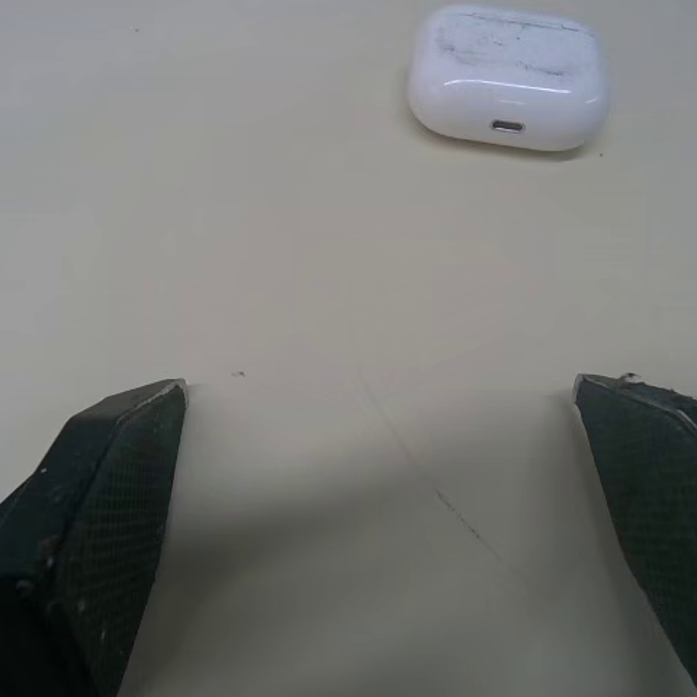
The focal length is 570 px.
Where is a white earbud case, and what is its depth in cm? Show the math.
Location: (500, 76)
Endpoints: (413, 63), (607, 92)
Size in the image = √((607 − 413)² + (92 − 63)²) = 196 px
Real size ≈ 4.5 cm
Depth = focal length × real size ÷ size in the image = 570 × 4.5 ÷ 196 = 13.1 cm
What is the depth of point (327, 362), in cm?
10.9
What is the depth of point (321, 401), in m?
0.106
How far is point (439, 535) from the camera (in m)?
0.095
